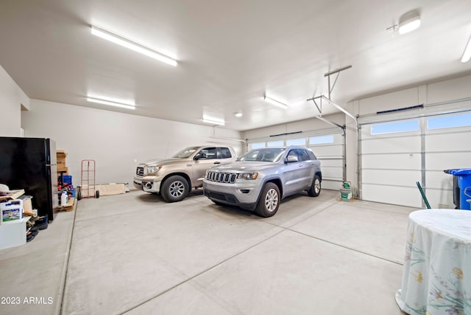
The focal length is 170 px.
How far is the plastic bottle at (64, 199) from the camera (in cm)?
426.2
